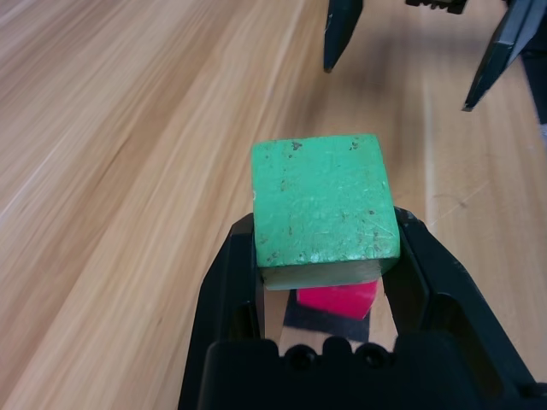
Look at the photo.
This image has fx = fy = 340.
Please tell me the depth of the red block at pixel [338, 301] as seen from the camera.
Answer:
18.1 cm.
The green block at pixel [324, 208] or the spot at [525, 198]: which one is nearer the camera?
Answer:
Pretty sure it's the green block at pixel [324, 208].
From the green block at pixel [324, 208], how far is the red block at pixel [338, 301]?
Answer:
Roughly 10.2 cm.
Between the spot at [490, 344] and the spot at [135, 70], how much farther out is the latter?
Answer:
I'd say 27.8 cm.
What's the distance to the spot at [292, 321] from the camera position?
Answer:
Close to 19.8 cm.
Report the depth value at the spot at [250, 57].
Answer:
It's about 34.4 cm away.
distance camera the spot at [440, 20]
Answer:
36.4 cm, roughly.
